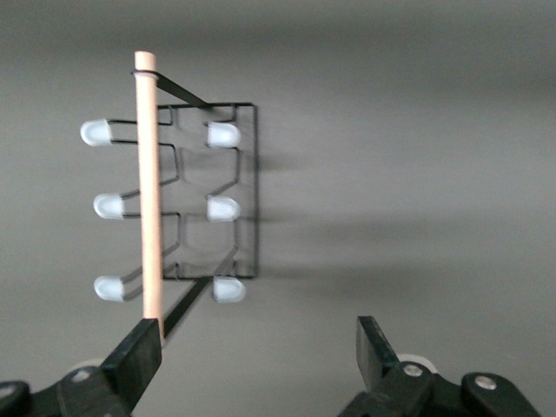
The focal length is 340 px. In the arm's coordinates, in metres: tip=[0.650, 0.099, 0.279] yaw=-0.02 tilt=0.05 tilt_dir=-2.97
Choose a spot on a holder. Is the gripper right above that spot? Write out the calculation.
Holder: at (224, 208)
Going straight down, the gripper lands at: (284, 238)
Error right in the image ≈ -0.044 m
Error up in the image ≈ 0.053 m
Image right, in the arm's axes = (cos(yaw), sin(yaw)) = (cos(-0.02), sin(-0.02)) = (1.000, -0.020)
Image up, in the arm's axes = (-sin(yaw), cos(yaw)) = (0.020, 1.000)
Move = error right * image right + error up * image up = -0.044 * (1.000, -0.020) + 0.053 * (0.020, 1.000) = (-0.043, 0.054) m
Target = tip + move = (0.650, 0.099) + (-0.043, 0.054) = (0.607, 0.153) m
Distance to move = sqrt((-0.043)^2 + 0.054^2) = 0.069 m
Lined up (within 0.02 m)? 0.069 >= 0.02, so no
